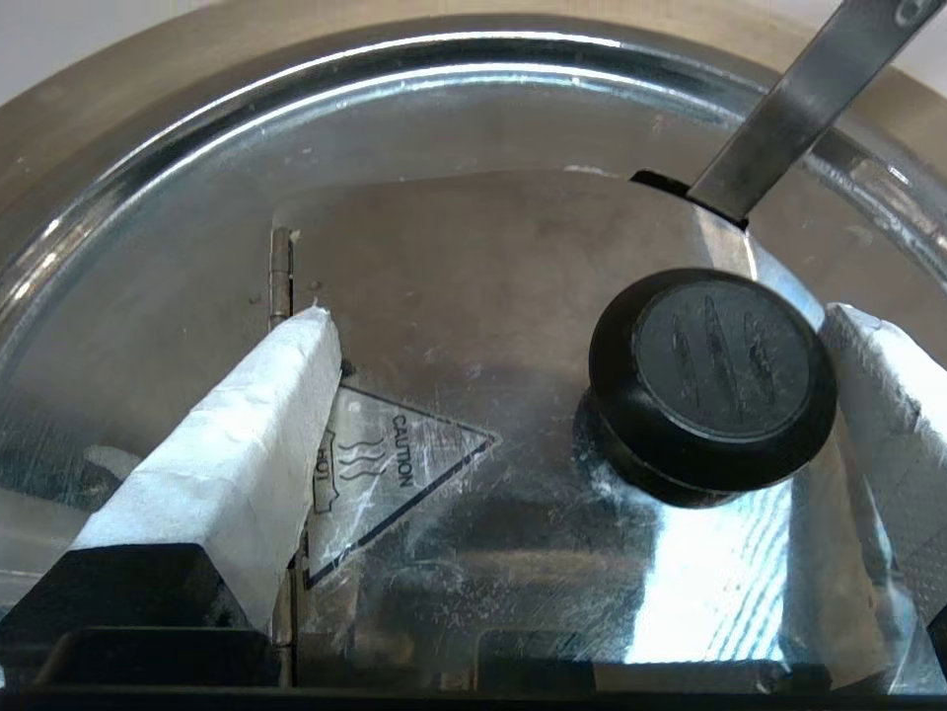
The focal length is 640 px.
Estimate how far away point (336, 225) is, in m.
0.149
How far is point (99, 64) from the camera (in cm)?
16.9
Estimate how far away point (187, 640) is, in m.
0.067
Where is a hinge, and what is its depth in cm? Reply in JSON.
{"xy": [281, 268], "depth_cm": 14.4}
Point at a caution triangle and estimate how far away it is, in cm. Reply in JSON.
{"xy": [398, 460], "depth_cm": 12.5}
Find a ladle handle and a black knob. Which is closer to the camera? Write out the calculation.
Ladle handle: at (801, 98), depth ≈ 14.0 cm
Black knob: at (712, 386), depth ≈ 10.7 cm
Compare the depths: 10.7 < 14.0
Closer to the camera: black knob
